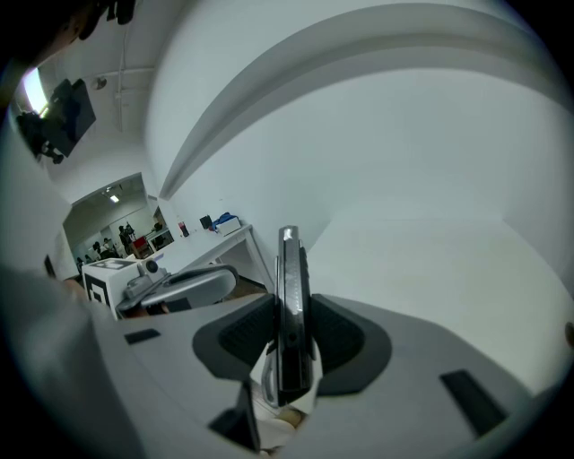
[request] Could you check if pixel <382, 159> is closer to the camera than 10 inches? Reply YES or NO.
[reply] NO
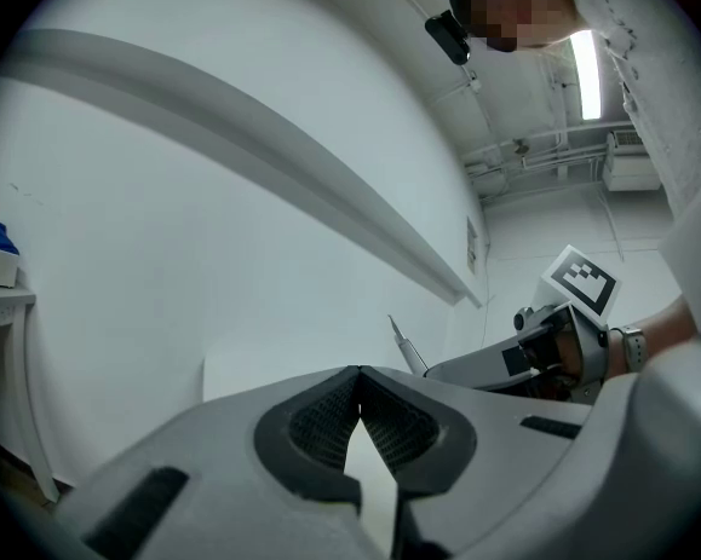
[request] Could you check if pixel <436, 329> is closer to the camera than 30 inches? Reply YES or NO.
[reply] NO
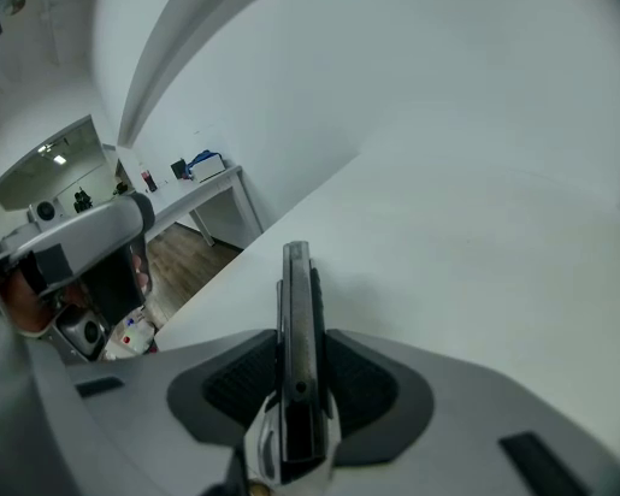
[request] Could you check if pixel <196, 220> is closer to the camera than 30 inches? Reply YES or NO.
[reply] NO
